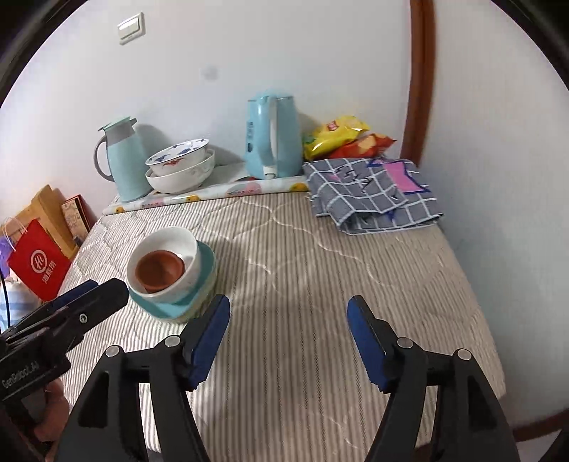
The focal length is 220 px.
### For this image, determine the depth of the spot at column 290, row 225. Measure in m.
0.412 metres from the camera.

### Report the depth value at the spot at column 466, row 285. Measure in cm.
Somewhere near 29.1 centimetres.

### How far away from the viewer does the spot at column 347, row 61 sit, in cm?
It's roughly 42.3 centimetres from the lens.

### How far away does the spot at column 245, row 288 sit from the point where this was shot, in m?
Close to 0.320 metres.

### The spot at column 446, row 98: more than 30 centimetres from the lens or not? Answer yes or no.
Yes.

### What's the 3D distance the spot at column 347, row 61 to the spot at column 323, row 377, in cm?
It comes to 68.6 centimetres.

